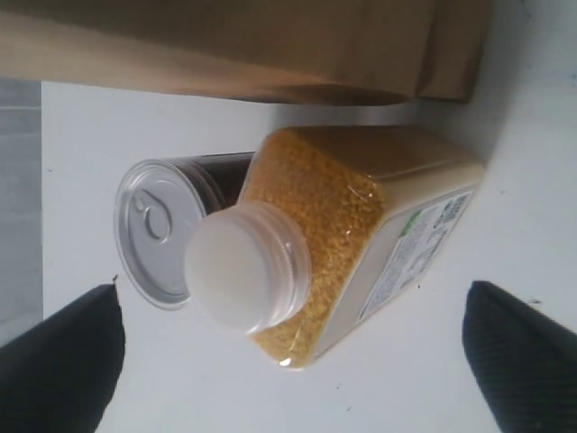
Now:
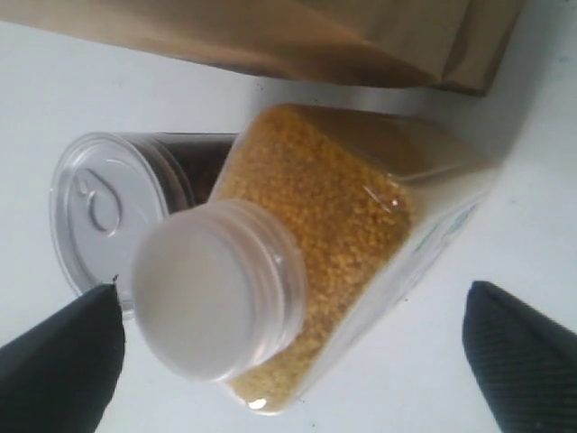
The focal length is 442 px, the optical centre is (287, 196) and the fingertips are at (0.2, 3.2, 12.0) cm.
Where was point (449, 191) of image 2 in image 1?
[422, 186]
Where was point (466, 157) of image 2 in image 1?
[450, 156]
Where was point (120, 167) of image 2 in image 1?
[168, 186]
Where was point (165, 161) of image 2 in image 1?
[203, 178]
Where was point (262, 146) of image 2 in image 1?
[272, 160]
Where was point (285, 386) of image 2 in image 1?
[304, 345]
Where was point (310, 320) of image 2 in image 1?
[318, 290]
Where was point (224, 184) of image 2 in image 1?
[246, 191]
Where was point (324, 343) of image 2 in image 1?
[330, 307]
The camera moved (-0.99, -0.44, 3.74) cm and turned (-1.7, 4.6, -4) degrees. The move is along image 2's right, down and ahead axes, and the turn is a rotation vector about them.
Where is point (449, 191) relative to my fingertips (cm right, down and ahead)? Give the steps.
Match in image 1: (422, 186)
Lens distortion: small
With the camera's turn undone = (422, 186) rotated by (1.7, -4.6, 4) degrees = (385, 181)
Shift in x = 385 - 449 = -64 px
Pixels from centre = 385 - 287 = 98 px
Depth = (focal length * move right - pixels from centre * move ahead) / shift = (442 * (-0.99) - 98 * 3.74) / (-64) = (-437.58 - 366.52) / (-64) = -804.1 / (-64) = 12.6 cm
Right of the camera = (x - centre x) * depth / focal length = (449 - 287) * 12.6 / 442 = 4.6 cm
Down from the camera = (y - centre y) * depth / focal length = (191 - 196) * 12.6 / 442 = -0.1 cm
From the fingertips = (right, down, depth) - fingertips = (4.6, -0.1, 12.6) - (0.2, 3.2, 12.0) = (4.4, -3.3, 0.6) cm
Would the fingertips close on that exact spot? no
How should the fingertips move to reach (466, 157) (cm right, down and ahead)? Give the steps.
Match in image 1: (450, 156)
Lens distortion: small
With the camera's turn undone = (450, 156) rotated by (1.7, -4.6, 4) degrees = (414, 154)
Shift in x = 414 - 466 = -52 px
Pixels from centre = 414 - 287 = 127 px
Depth = (focal length * move right - pixels from centre * move ahead) / shift = (442 * (-0.99) - 127 * 3.74) / (-52) = (-437.58 - 474.98) / (-52) = -912.56 / (-52) = 17.5 cm
Right of the camera = (x - centre x) * depth / focal length = (466 - 287) * 17.5 / 442 = 7.1 cm
Down from the camera = (y - centre y) * depth / focal length = (157 - 196) * 17.5 / 442 = -1.5 cm
From the fingertips = (right, down, depth) - fingertips = (7.1, -1.5, 17.5) - (0.2, 3.2, 12.0) = (6.9, -4.7, 5.5) cm
Would the fingertips close on that exact spot? no
